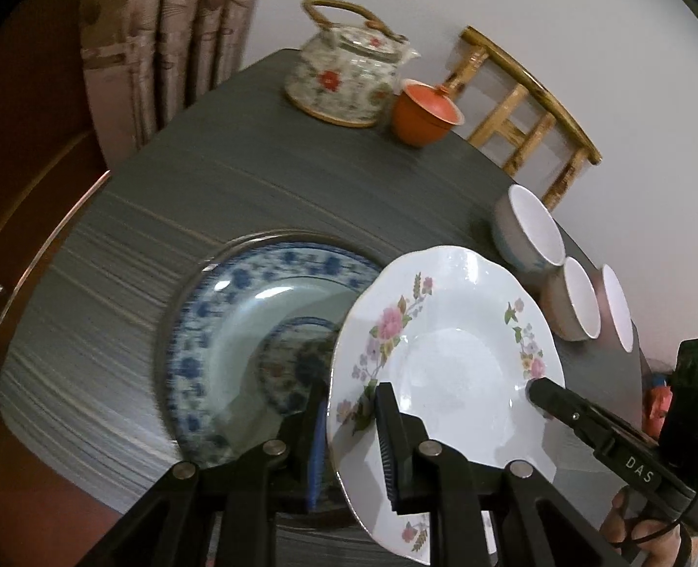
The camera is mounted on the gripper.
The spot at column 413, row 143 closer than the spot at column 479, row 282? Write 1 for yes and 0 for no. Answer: 0
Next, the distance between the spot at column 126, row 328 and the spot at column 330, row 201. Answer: 20cm
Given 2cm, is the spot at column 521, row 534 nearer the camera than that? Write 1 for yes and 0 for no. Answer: 0
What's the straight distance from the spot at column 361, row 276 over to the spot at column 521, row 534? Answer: 20cm
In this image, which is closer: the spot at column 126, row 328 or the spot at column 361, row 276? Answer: the spot at column 126, row 328
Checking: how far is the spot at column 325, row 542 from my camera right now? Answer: 15cm
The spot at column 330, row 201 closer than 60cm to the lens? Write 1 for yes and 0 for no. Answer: 1
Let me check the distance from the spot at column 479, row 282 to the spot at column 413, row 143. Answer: 25cm
